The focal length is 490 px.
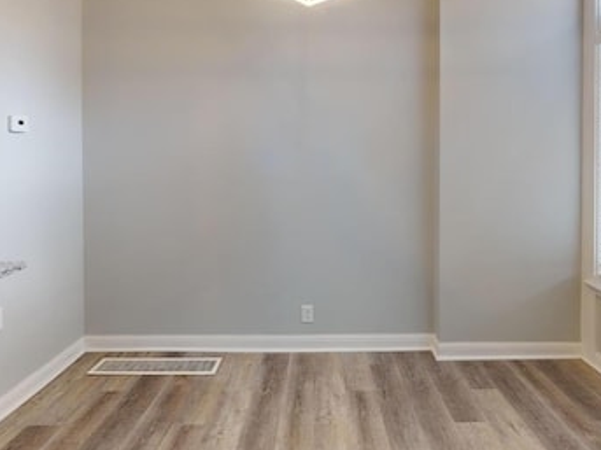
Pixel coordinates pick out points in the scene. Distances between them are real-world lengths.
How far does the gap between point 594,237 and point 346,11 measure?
227cm

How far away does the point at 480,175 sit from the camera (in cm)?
325

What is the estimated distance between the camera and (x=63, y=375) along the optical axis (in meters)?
3.25

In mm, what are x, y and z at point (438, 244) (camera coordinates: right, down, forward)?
(965, 127, 3334)

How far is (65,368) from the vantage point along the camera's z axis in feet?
11.0

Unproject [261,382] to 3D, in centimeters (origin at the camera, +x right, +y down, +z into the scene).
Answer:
(-23, 96, 308)

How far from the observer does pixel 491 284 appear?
3.33 m

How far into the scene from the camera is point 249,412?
273 cm

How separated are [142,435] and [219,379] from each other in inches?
26.1

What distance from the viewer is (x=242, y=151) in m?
3.44

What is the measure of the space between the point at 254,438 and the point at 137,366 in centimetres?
121

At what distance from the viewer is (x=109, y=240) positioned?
356cm

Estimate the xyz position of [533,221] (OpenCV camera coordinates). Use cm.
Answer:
(160, -3, 325)

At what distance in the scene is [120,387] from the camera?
3074 millimetres

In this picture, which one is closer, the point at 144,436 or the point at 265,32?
the point at 144,436

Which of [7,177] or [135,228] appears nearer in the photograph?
[7,177]

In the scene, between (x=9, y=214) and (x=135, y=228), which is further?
(x=135, y=228)

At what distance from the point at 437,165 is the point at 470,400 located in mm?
1514

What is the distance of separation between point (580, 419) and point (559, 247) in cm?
116

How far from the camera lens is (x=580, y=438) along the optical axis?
2.39 meters

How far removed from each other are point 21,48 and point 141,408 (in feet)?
6.97
